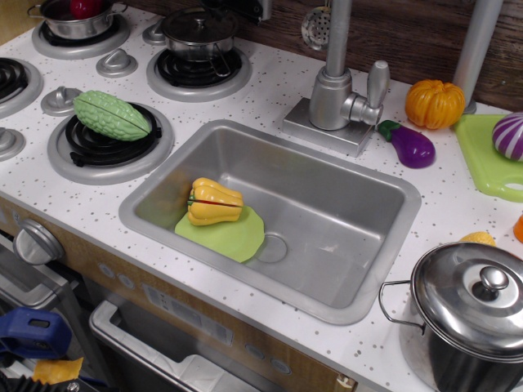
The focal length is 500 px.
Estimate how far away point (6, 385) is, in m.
0.26
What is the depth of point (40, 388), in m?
0.26
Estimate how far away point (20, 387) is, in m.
0.26
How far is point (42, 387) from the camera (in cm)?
26.2
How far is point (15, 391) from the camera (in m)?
0.26
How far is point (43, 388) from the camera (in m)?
0.26
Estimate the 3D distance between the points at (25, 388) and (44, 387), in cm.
1.0
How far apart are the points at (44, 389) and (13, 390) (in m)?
0.02
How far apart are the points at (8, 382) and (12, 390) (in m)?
0.006
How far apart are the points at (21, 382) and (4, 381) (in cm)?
0.9
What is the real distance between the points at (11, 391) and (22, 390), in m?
0.005
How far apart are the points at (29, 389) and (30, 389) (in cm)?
0.1
